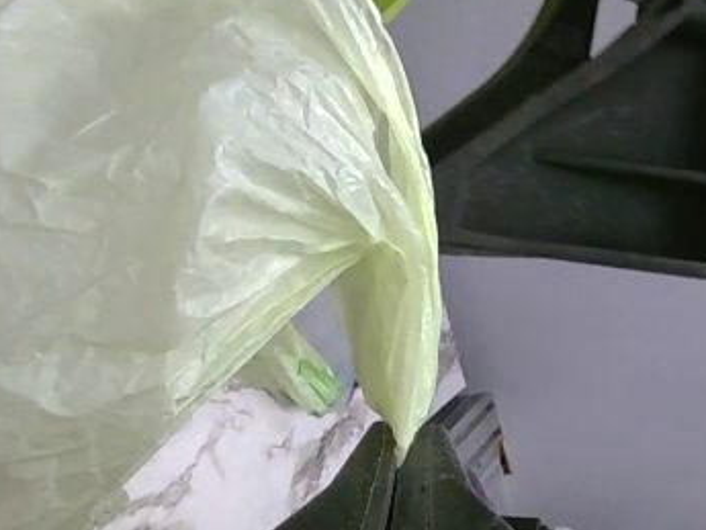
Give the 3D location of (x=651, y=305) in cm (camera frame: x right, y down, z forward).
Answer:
(27.6, 3.7, 71.5)

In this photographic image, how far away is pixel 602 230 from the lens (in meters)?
0.19

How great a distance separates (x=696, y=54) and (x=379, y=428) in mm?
124

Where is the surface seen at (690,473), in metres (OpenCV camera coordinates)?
(0.326, 0.201, 0.729)

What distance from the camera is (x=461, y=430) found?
29.55 inches

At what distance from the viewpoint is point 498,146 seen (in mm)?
190

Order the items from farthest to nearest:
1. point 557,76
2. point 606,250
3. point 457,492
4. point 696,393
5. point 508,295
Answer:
point 508,295, point 696,393, point 557,76, point 606,250, point 457,492

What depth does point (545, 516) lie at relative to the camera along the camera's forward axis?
2.672ft

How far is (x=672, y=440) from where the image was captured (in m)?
0.73

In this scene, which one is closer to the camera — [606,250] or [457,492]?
[457,492]

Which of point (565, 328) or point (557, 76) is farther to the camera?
point (565, 328)

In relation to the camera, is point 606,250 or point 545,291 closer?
point 606,250

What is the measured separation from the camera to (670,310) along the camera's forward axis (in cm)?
70.7

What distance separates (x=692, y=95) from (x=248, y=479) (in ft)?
1.25

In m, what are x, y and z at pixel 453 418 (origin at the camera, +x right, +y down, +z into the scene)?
(0.097, 0.148, 0.757)

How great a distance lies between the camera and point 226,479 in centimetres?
47.9

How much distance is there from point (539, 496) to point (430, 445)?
2.430 ft

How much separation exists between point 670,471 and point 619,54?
0.65 m

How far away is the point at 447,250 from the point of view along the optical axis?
19.6cm

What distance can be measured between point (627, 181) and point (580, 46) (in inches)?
3.59

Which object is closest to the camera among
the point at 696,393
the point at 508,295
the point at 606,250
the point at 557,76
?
the point at 606,250

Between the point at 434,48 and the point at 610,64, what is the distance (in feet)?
1.97

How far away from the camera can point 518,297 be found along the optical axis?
2.545 ft
